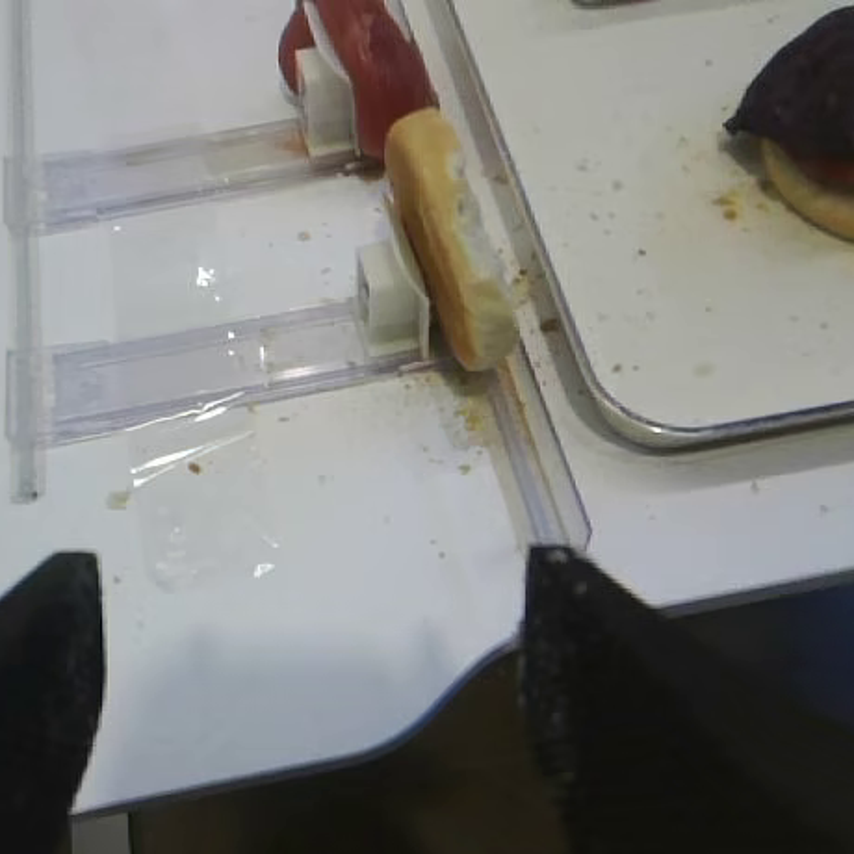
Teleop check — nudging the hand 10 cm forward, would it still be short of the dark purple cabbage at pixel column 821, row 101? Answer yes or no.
yes
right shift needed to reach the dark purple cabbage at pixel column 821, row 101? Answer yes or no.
yes
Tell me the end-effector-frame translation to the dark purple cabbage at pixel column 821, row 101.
18.3 cm to the right / 5.1 cm up / 23.6 cm forward
